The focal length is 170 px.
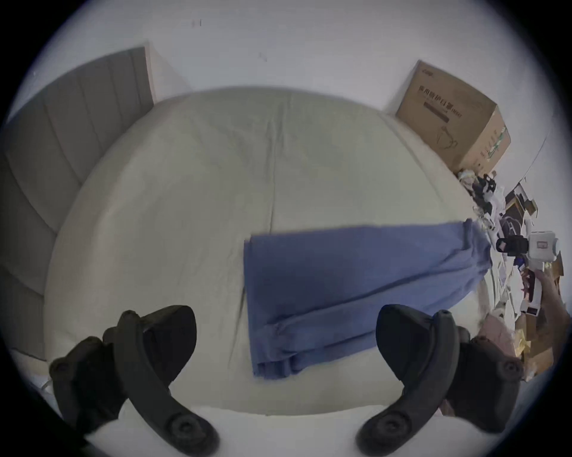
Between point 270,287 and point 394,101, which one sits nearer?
point 270,287

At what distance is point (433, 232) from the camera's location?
26.5 centimetres

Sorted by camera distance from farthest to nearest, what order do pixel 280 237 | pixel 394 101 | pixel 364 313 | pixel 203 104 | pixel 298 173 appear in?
pixel 394 101
pixel 203 104
pixel 298 173
pixel 280 237
pixel 364 313

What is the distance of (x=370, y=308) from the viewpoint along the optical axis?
0.178 m

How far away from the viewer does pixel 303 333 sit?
0.513 ft

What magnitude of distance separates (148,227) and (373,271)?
33.9cm

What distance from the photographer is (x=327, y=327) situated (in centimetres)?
16.3

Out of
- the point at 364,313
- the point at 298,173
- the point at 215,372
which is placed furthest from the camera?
the point at 298,173

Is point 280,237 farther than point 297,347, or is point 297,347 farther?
point 280,237

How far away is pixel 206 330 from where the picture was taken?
154 millimetres

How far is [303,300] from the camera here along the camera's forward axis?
0.596 ft

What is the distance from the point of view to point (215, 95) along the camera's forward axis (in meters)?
0.556

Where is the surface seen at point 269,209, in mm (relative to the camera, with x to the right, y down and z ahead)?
(-25, -30, 248)

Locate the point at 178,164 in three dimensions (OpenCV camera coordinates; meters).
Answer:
(-0.216, -0.132, 0.281)

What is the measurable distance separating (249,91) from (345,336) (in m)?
0.915

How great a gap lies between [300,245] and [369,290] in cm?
11.0

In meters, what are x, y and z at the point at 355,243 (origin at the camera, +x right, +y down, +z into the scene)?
(0.100, 0.020, 0.231)

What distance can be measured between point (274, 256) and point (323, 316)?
0.093 m

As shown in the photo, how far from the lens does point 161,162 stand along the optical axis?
0.281m

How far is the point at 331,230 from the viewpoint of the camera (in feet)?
0.792

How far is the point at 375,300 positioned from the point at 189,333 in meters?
0.204

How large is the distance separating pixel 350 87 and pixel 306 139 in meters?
0.757
